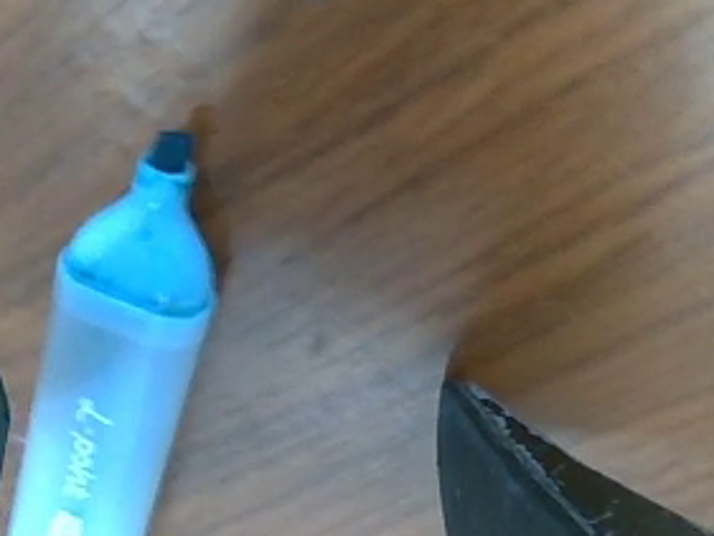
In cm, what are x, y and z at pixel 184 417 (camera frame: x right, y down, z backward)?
(-2.9, 2.5, -16.5)

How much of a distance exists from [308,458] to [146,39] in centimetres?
7.3

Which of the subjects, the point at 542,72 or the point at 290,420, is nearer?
the point at 542,72

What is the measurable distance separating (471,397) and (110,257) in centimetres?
5.4

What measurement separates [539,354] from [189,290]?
51 millimetres

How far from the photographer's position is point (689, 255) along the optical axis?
135 mm

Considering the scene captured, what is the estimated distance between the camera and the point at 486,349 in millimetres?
148

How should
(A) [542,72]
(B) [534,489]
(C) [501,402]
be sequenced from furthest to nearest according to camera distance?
(C) [501,402] → (A) [542,72] → (B) [534,489]

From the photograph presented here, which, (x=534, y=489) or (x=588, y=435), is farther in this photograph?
(x=588, y=435)

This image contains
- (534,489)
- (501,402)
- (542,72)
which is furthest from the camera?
(501,402)

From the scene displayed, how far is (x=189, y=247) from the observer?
0.14m

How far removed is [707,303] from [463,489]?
1.65 inches

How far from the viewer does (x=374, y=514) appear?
0.17 m

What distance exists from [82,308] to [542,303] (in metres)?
0.07

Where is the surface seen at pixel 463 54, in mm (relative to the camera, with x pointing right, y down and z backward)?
(13, -27, -126)

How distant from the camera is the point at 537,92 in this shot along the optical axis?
0.13 m

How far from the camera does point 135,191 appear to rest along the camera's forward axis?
5.28 inches

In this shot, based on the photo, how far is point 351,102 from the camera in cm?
13.2

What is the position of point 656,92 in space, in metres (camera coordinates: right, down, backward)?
(0.037, -0.022, -0.125)

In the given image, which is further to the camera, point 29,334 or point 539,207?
point 29,334

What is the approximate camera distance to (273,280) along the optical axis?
0.486 feet

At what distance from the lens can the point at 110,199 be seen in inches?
5.76
